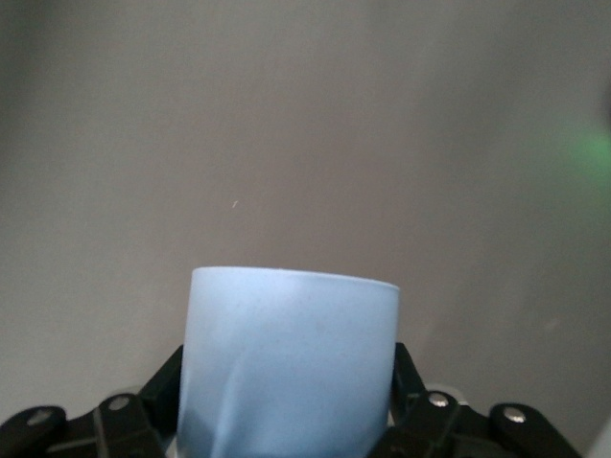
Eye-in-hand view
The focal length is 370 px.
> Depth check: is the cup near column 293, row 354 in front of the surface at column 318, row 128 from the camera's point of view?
yep
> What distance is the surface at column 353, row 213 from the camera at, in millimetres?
529 millimetres
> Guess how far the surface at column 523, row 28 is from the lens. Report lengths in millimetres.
498 millimetres
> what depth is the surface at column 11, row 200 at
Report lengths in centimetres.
50.2 centimetres
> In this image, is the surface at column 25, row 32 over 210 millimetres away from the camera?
yep
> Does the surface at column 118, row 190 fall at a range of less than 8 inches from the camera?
nope
